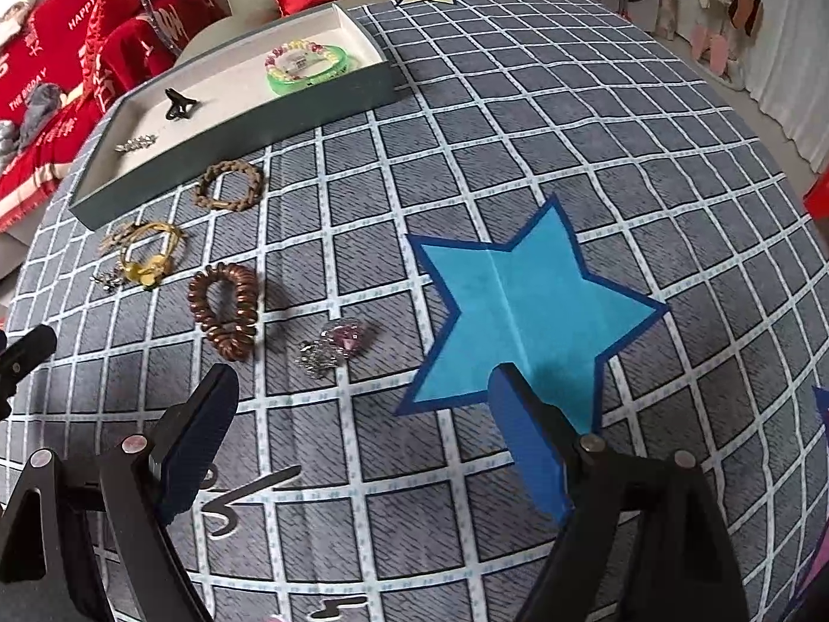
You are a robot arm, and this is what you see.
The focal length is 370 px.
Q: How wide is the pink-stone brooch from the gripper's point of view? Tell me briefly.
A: 1.7 cm
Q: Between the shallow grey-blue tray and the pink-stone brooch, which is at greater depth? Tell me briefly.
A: I think the shallow grey-blue tray.
